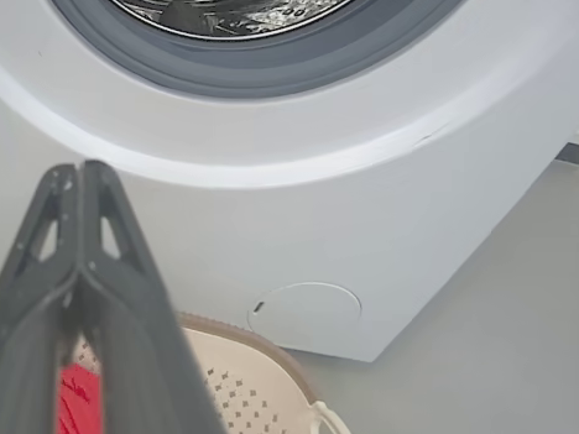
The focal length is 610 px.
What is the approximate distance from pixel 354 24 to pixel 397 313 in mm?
329

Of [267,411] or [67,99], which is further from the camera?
[267,411]

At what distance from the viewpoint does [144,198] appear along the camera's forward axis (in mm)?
536

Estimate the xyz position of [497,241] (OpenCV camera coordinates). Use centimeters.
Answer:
(31.6, 3.4, 111.7)

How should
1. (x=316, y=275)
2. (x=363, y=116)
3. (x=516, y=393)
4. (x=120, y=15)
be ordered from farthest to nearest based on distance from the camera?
(x=516, y=393) → (x=316, y=275) → (x=363, y=116) → (x=120, y=15)

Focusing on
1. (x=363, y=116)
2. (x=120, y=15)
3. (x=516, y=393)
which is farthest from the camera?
(x=516, y=393)

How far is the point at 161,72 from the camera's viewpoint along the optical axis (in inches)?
18.70

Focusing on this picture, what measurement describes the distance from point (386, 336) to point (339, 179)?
0.247 metres

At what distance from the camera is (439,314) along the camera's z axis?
93.4 cm

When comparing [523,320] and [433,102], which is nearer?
[433,102]

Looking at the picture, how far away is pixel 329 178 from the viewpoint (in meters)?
0.558

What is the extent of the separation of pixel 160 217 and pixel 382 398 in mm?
375

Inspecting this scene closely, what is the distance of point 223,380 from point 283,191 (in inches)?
7.03

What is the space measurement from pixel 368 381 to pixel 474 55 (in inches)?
16.65

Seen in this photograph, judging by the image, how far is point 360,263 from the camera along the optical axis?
0.645 metres

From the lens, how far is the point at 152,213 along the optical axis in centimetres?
55.0

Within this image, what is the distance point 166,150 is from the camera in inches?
20.60

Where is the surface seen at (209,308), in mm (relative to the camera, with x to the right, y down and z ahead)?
(-84, 97, 663)

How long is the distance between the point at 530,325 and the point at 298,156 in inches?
22.58

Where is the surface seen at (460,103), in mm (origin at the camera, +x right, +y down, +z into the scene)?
(132, -93, 541)

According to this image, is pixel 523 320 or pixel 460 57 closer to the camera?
pixel 460 57

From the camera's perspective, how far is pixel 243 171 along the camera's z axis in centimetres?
55.0

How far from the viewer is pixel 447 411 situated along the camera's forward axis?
81.7cm
